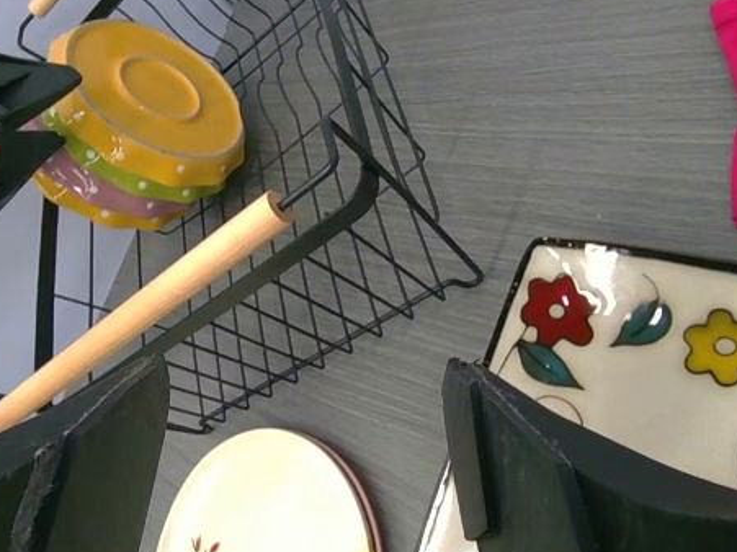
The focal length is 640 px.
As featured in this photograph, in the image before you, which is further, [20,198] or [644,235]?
[20,198]

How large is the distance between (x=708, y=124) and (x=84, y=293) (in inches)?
26.49

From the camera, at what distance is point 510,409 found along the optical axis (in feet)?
0.372

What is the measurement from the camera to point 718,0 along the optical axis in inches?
15.47

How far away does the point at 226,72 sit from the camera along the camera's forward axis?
0.731m

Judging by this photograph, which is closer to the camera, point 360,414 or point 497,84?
point 360,414

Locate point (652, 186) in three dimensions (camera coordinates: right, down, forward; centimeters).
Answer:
(17.0, -5.3, 39.8)

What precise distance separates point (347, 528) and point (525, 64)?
1.166 ft

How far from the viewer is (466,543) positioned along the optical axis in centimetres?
33.9

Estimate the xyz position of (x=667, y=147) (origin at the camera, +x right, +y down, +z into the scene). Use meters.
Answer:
(0.179, -0.077, 0.402)

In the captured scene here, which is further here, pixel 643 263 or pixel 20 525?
pixel 643 263

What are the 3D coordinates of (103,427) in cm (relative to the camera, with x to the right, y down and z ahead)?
(-4.4, 2.5, 10.3)

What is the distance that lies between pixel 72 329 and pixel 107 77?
1.154 ft

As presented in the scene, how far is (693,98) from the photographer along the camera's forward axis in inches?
15.91

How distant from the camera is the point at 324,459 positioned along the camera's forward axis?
44.2 centimetres

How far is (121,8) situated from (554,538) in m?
0.763

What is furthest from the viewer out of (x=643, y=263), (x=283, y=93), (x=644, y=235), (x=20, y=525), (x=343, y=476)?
(x=283, y=93)

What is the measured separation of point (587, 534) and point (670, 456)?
0.257m

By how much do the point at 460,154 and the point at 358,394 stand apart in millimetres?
195

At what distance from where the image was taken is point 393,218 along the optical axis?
508mm

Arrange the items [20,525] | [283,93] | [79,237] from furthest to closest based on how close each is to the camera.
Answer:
1. [79,237]
2. [283,93]
3. [20,525]

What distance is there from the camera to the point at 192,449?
547mm

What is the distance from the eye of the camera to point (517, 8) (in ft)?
1.681
